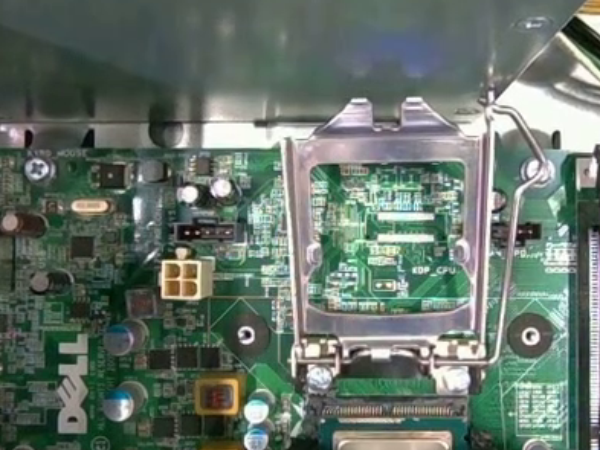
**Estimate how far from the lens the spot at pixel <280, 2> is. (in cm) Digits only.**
8.7

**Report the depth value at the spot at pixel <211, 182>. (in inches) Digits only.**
6.2

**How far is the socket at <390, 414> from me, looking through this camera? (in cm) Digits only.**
15.2

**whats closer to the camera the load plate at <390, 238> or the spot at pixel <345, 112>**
spot at pixel <345, 112>

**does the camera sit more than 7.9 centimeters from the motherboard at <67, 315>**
yep

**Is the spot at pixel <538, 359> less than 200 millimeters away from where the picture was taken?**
yep

